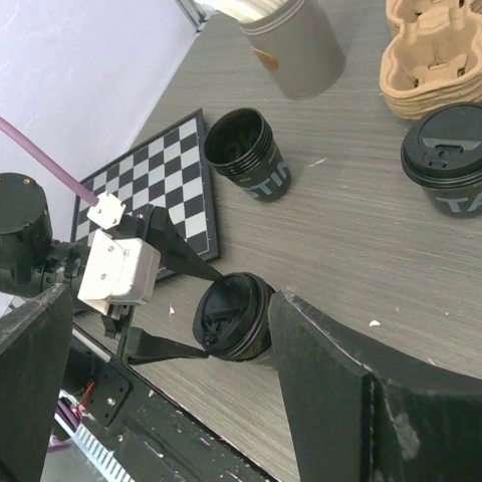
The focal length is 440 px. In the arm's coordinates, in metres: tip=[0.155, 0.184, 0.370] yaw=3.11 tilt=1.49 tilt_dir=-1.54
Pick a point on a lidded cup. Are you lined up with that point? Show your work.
Lidded cup: pixel (234, 318)
Where the gripper would land if lowered vertically: (405, 447)
Offset right in the image ≈ -0.098 m
Offset up in the image ≈ 0.109 m
Image right, in the arm's axes = (cos(yaw), sin(yaw)) = (cos(3.11), sin(3.11)) = (-1.000, 0.032)
Image up, in the arm's axes = (-sin(yaw), cos(yaw)) = (-0.032, -1.000)
Move = offset right × image right + offset up × image up = -0.098 × (-1.000, 0.032) + 0.109 × (-0.032, -1.000) = (0.095, -0.112) m
New position = tip + move = (0.155, 0.184) + (0.095, -0.112) = (0.250, 0.072) m
Distance to move = √(0.095² + (-0.112)²) = 0.147 m
Lined up (within 0.02 m)? 0.147 ≥ 0.02, so no
